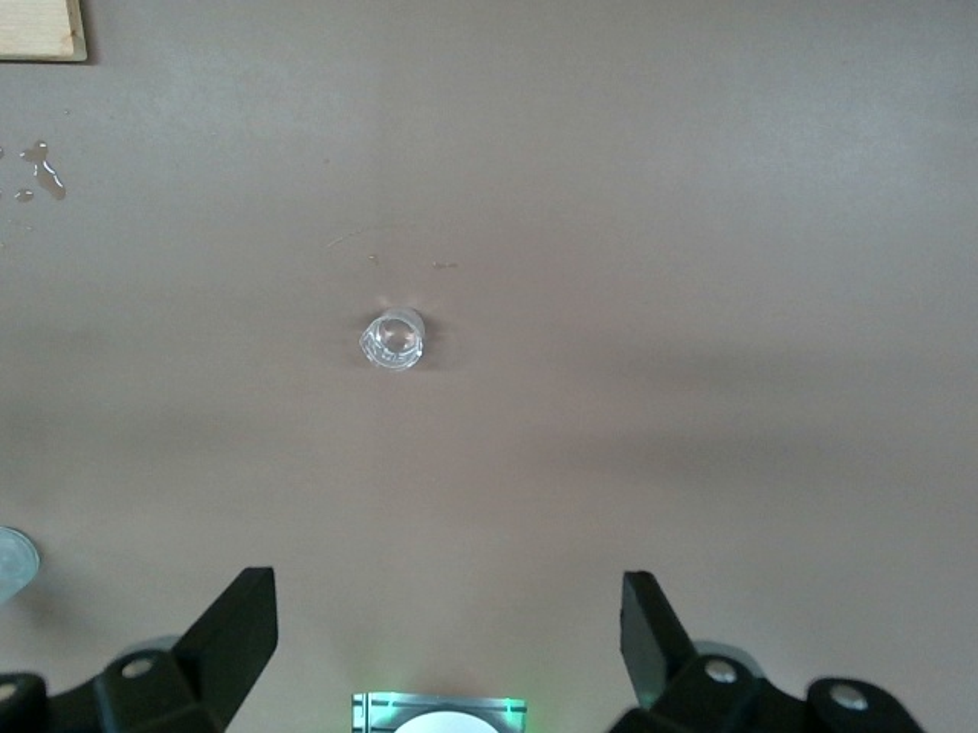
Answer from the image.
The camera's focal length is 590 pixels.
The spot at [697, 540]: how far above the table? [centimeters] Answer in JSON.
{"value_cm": 0.0}
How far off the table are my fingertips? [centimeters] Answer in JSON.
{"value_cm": 40.0}
